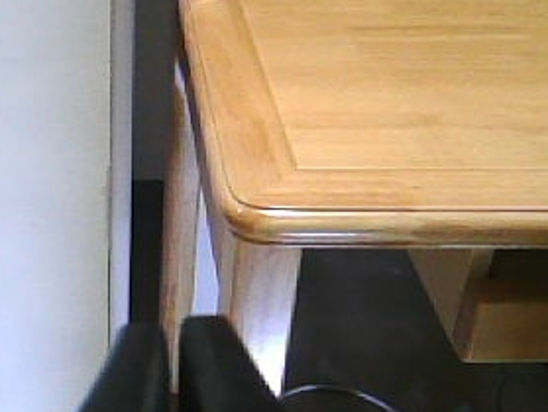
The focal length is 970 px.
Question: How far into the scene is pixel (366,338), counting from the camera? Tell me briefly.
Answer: Close to 156.0 cm.

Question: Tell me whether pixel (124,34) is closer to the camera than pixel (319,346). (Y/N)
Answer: Y

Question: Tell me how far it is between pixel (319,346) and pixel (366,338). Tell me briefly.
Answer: Best guess: 7.8 cm.

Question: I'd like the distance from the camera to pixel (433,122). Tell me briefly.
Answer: Approximately 60.8 cm.

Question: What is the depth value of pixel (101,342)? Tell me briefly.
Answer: Roughly 91.1 cm from the viewpoint.

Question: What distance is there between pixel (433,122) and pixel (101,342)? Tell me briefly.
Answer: Approximately 43.7 cm.

